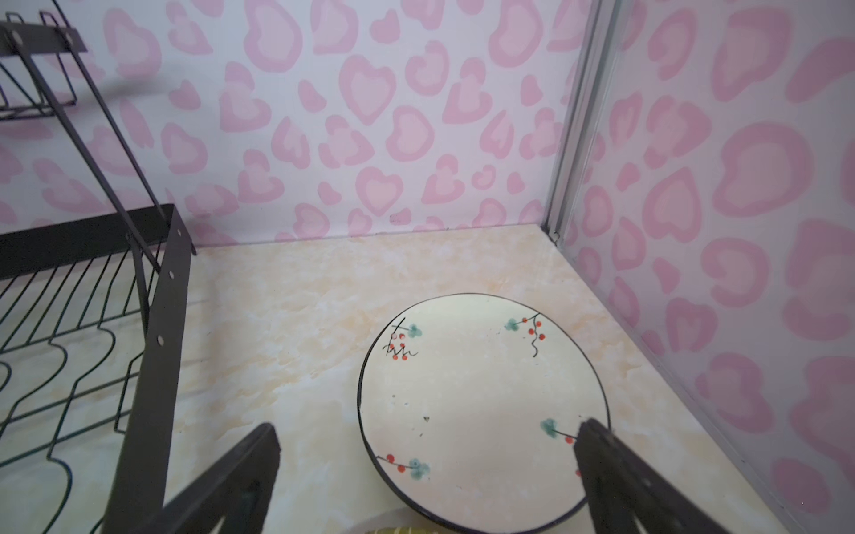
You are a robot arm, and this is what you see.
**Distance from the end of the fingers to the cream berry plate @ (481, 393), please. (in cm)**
18.7

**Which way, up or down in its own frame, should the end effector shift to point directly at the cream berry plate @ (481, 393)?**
down

